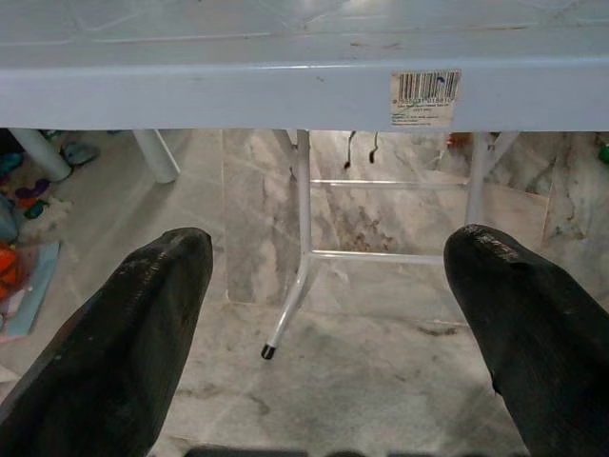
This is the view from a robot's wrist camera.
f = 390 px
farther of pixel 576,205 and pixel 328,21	Pixel 576,205.
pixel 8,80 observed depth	22.6 cm.
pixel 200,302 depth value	9.8 cm.
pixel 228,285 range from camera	101.2 cm.
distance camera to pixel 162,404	7.3 cm.
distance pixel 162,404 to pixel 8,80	24.6 cm.
